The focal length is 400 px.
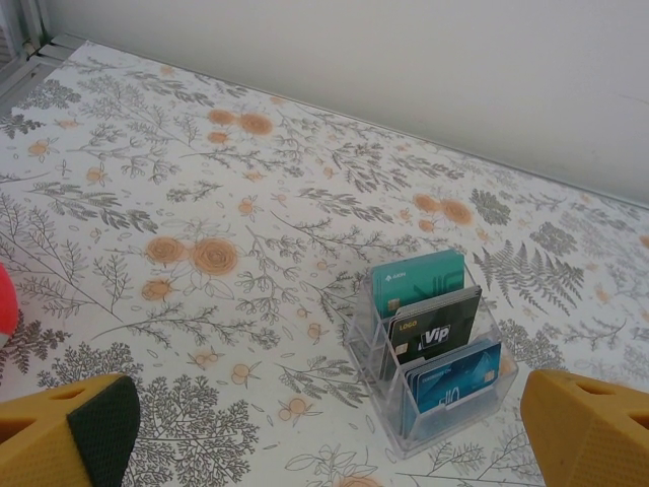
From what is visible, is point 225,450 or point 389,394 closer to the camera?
point 225,450

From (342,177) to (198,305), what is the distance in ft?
0.754

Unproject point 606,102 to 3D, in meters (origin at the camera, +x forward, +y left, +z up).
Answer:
(0.561, -0.407, 0.200)

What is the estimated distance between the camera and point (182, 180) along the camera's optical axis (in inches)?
15.41

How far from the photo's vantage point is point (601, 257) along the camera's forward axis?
20.11 inches

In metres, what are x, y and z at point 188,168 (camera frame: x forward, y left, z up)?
(0.403, 0.134, 0.076)

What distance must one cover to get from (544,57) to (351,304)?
434 millimetres

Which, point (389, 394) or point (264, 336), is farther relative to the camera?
point (264, 336)

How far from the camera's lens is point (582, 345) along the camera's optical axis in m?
0.405

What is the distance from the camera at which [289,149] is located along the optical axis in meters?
0.467

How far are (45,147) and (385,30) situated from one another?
414 mm

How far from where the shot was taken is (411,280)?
1.006ft

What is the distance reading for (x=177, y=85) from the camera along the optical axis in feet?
1.589

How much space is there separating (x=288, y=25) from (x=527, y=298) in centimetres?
44.3

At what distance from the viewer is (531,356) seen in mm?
377

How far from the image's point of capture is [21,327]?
269 millimetres

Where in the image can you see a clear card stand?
(431, 350)

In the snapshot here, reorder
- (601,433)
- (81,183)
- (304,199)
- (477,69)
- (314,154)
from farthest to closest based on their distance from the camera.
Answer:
(477,69) → (314,154) → (304,199) → (81,183) → (601,433)
